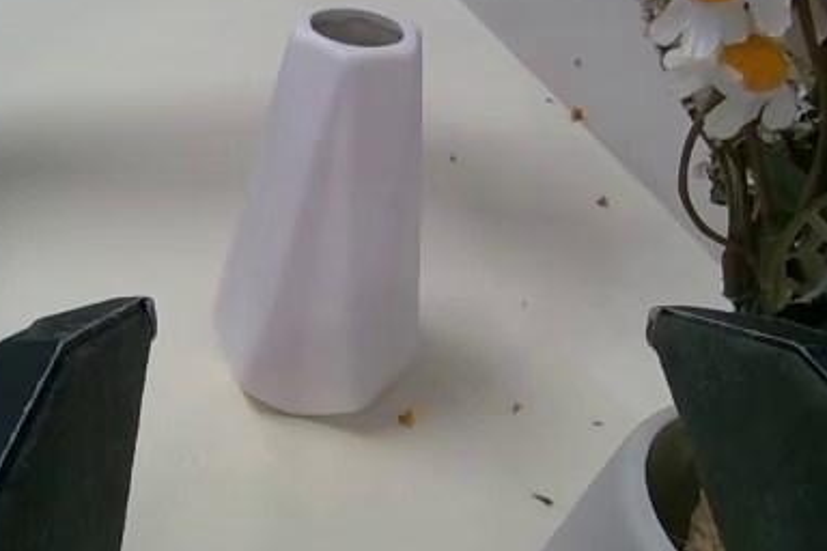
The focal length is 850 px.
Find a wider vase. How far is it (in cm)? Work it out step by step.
Location: (315, 317)
Edge pixels: (315, 414), (323, 12)
Size in the image = sqrt((323 - 315)^2 + (414 - 12)^2) = 402 px
Real size: about 14.6 cm
Depth = focal length * real size / size in the image = 850 * 14.6 / 402 = 30.9 cm
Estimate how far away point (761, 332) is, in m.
0.084
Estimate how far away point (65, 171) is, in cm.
44.6
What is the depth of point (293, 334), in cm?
30.1
